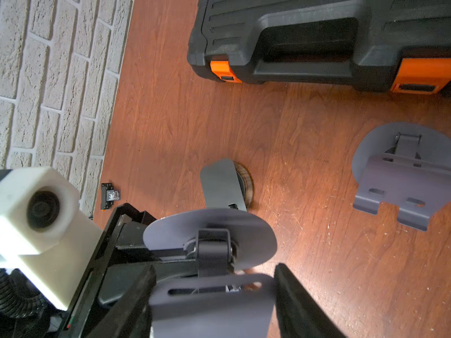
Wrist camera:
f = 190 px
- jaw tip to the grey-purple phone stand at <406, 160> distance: 16.6cm
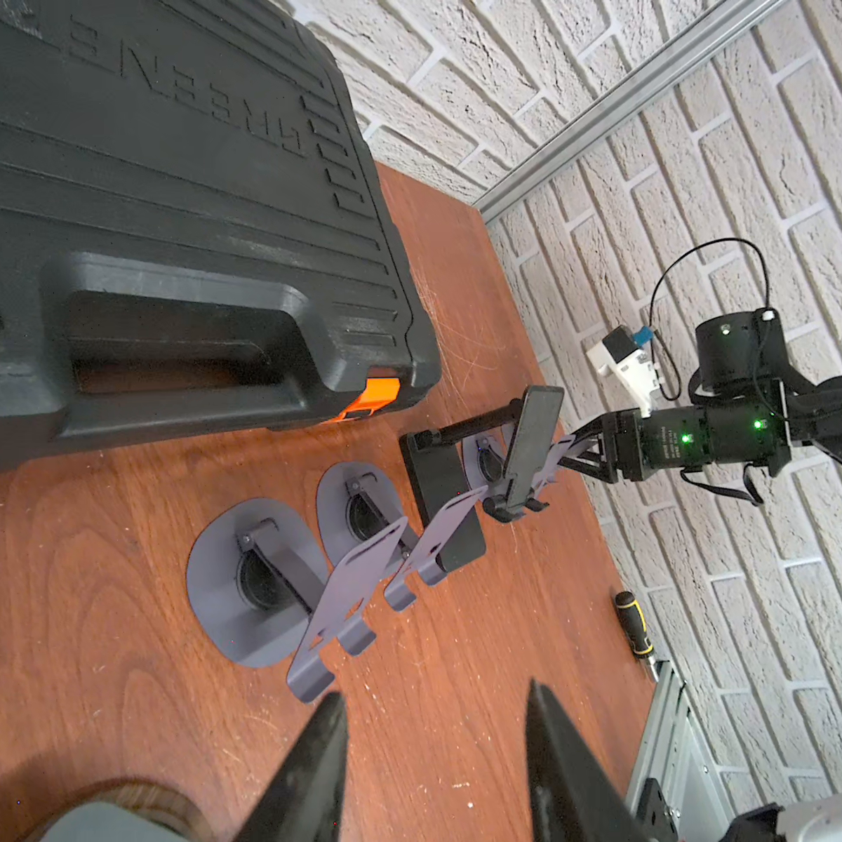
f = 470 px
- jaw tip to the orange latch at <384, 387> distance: 23.1cm
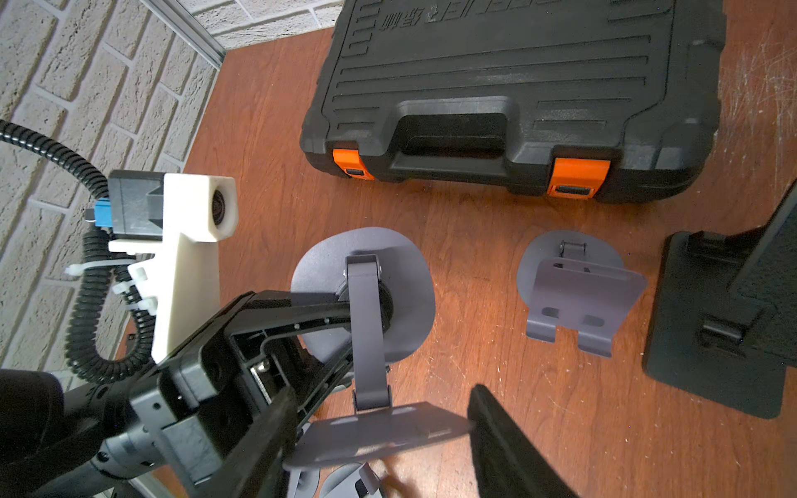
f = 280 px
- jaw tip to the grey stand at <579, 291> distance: 17.1cm
